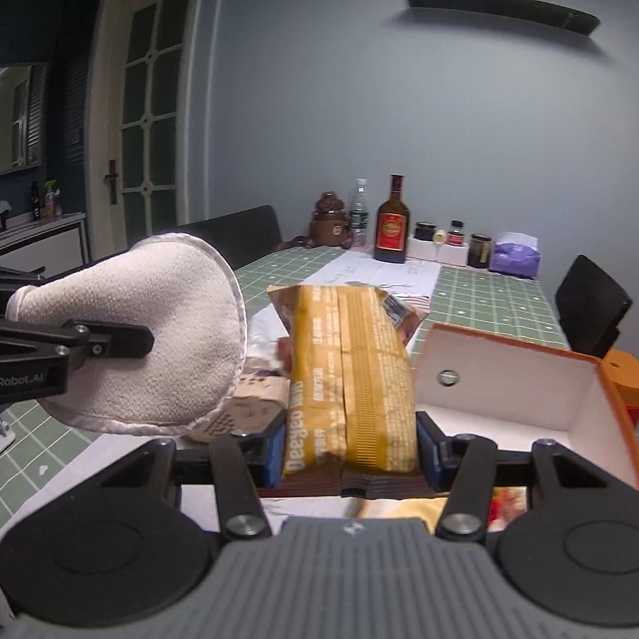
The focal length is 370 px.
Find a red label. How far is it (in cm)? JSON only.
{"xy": [391, 227], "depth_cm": 101.5}
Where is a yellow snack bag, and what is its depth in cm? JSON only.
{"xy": [350, 389], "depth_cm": 12.7}
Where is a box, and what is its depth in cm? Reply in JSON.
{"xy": [517, 393], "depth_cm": 42.1}
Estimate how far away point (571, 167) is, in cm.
92.5
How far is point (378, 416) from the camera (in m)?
0.121
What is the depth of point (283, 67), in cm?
104.4
